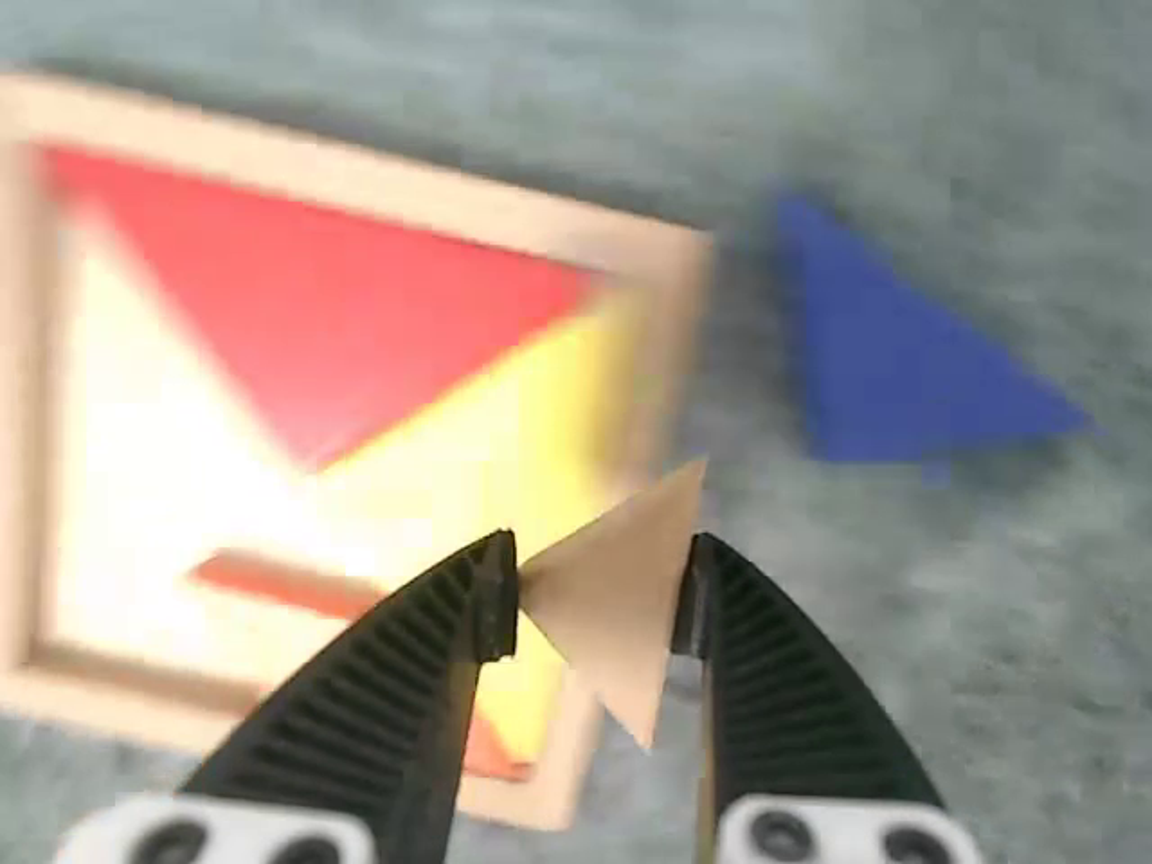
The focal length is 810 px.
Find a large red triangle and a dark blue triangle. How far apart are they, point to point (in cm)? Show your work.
Large red triangle: pixel (346, 319), depth ≈ 14.2 cm
Dark blue triangle: pixel (902, 382), depth ≈ 14.1 cm
Difference across the image ≈ 9.7 cm
Depth difference = 14.2 - 14.1 = 0.1 cm
Straight-line distance = √(difference across the image² + depth difference²) = √(9.7² + 0.1²) = 9.7 cm
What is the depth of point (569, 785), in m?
0.163
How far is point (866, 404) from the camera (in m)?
0.143
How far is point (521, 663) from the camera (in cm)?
15.9
